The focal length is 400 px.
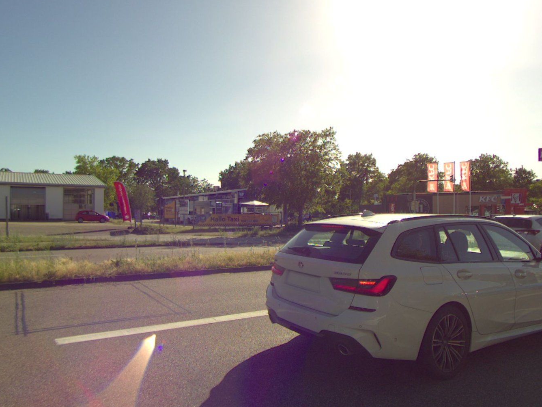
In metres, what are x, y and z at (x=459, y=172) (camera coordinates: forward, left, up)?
(58.39, -26.59, 4.17)

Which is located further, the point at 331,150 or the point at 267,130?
the point at 331,150

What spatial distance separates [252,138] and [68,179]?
31136 mm

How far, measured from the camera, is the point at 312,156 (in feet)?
107

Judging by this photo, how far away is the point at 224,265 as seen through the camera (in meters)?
9.55

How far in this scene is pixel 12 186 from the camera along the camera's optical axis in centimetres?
4807

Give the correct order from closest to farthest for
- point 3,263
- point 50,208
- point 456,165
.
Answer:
point 3,263, point 50,208, point 456,165

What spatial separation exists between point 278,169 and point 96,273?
23379mm

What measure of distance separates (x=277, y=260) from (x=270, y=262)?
0.24 metres

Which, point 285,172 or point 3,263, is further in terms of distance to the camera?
point 285,172

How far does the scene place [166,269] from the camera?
871cm

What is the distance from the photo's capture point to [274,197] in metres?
32.0

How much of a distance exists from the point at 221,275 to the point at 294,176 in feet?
80.1

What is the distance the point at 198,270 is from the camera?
9.19 metres

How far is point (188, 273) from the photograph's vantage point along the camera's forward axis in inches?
345

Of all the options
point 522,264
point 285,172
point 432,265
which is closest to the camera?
point 432,265

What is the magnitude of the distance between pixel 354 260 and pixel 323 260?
29cm

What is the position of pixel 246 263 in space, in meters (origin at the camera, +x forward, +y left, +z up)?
(9.88, 0.62, -1.42)

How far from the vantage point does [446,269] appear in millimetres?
3825

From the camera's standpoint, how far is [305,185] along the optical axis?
106 feet

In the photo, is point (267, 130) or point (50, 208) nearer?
point (267, 130)

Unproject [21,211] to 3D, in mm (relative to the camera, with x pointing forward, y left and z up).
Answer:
(48975, 31778, -972)

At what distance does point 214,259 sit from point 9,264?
4344 millimetres
